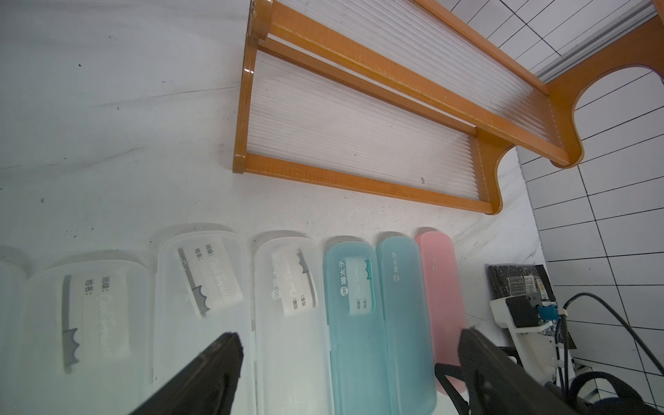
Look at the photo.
Looking at this picture, how long is the white label at (215, 293)? Reply in plain English.
Answer:
About 7.1 cm, I think.
If I drew a straight line from the tabletop pink case at (446, 310) to the teal case at (353, 300), how long would it be? Reply in plain English.
Answer:
Roughly 17.6 cm.
